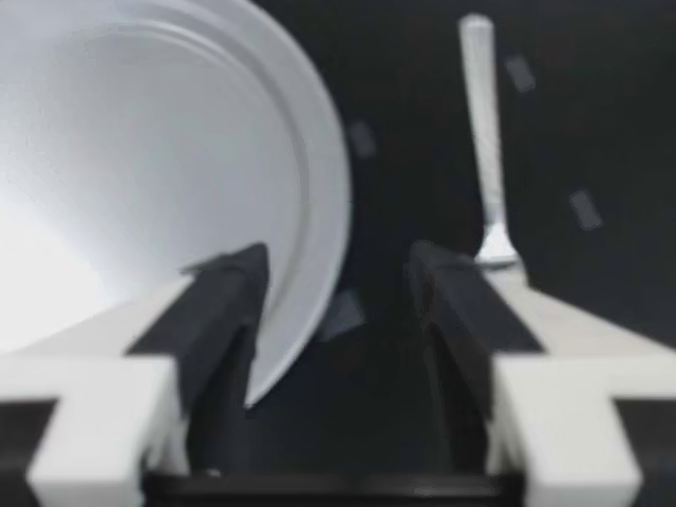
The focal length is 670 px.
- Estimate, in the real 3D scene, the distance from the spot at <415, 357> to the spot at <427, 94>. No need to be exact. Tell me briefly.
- 137 mm
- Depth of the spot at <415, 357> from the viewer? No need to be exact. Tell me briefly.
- Close to 342 mm.
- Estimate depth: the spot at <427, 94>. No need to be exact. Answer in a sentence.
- The depth is 353 mm.
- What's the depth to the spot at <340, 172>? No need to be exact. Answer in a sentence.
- The camera is 343 mm from the spot at <340, 172>.
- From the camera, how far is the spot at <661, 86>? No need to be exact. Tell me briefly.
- Close to 345 mm.
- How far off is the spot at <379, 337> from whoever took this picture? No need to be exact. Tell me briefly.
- Estimated at 345 mm.
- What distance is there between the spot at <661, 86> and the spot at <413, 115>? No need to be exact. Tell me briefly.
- 128 mm or so.
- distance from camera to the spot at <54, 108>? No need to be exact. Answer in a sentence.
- It's 361 mm away.
